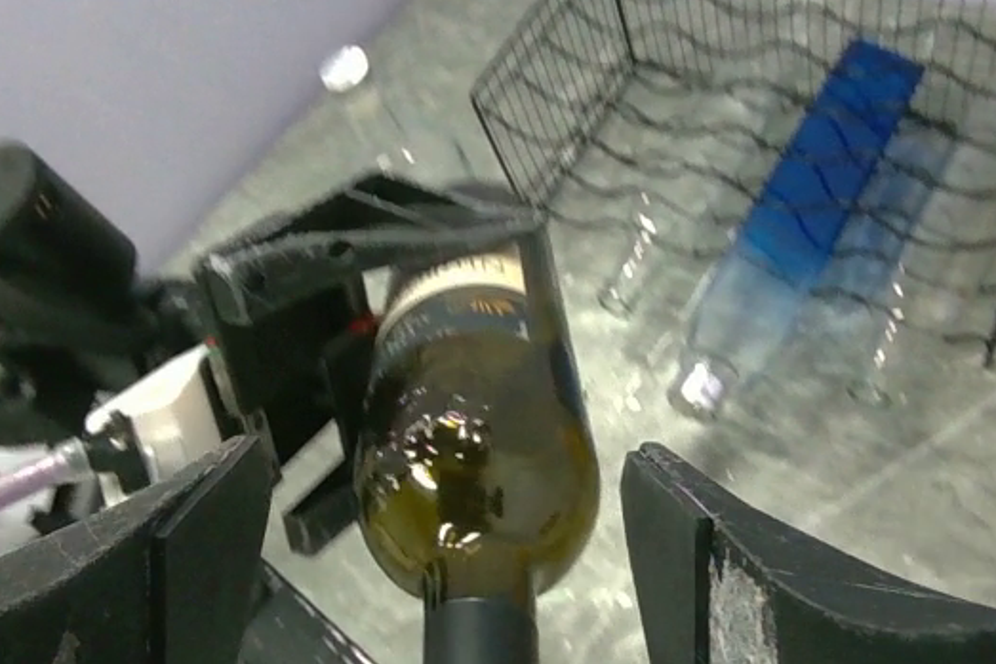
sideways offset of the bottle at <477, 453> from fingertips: right 5 millimeters
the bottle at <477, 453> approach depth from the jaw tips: 41 millimeters
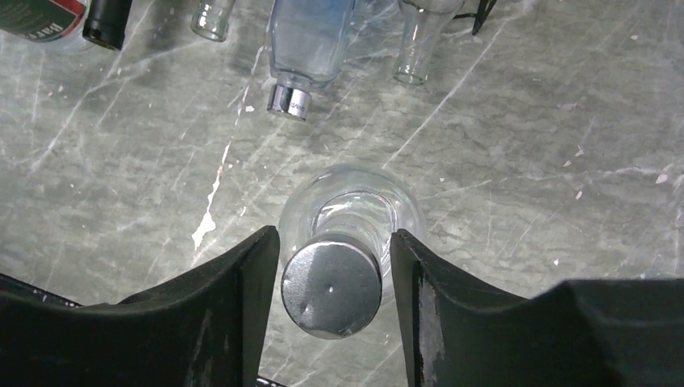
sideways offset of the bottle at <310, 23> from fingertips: left 25 millimeters
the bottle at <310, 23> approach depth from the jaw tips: 197 millimeters
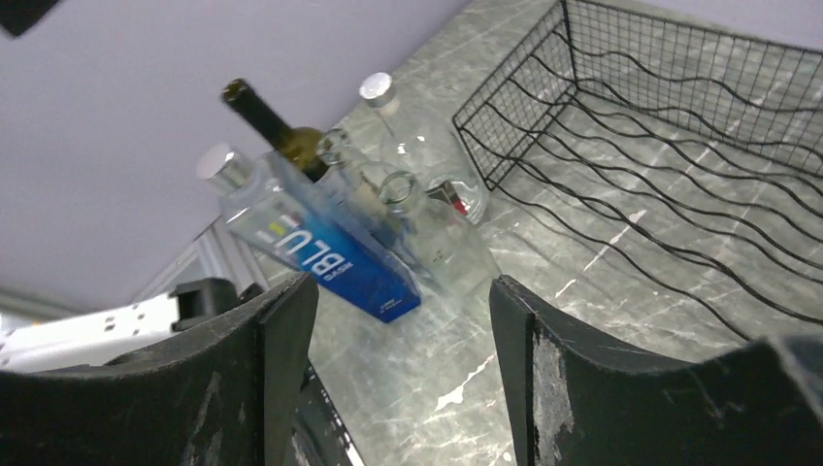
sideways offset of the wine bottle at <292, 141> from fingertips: left 127 millimeters
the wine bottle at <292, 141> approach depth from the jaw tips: 271 millimeters
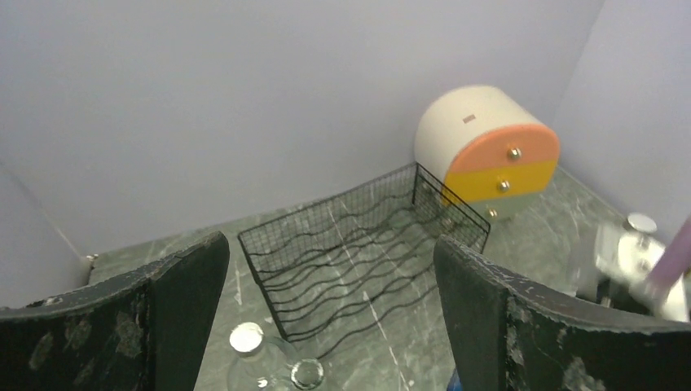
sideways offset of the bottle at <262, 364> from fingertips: left 84 millimeters
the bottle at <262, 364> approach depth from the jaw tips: 20 millimeters
